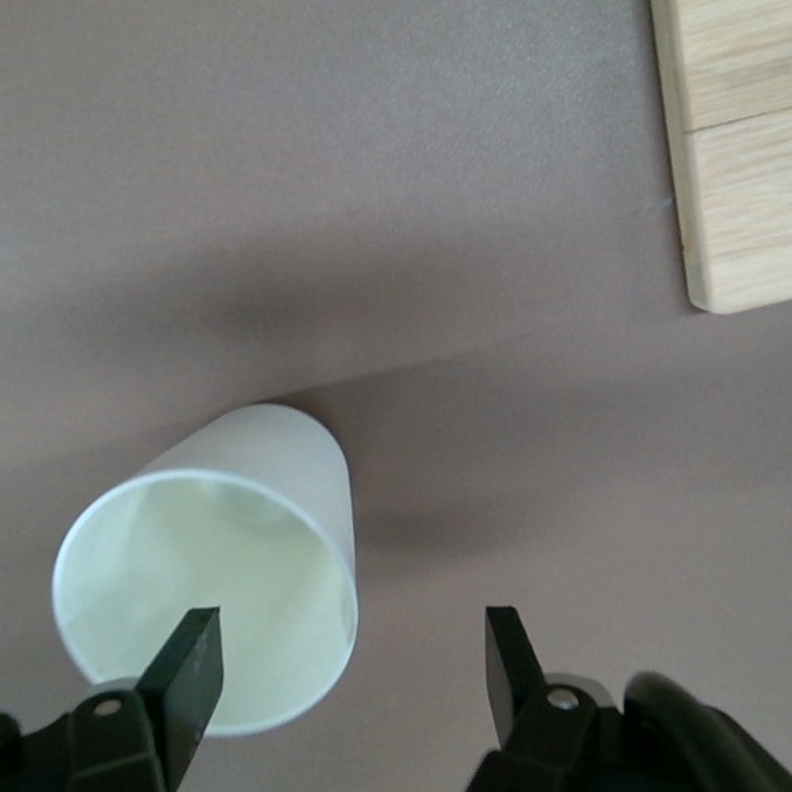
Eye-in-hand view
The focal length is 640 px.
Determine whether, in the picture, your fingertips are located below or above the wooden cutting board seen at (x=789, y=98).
Below.
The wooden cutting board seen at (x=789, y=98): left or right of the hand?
Right.
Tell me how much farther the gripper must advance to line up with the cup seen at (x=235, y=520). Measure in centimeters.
6.7 centimeters.
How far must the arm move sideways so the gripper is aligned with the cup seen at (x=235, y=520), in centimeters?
4.5 centimeters left.
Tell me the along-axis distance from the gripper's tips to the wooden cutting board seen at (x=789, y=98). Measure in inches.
1.1 inches.
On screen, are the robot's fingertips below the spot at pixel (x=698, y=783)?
No.
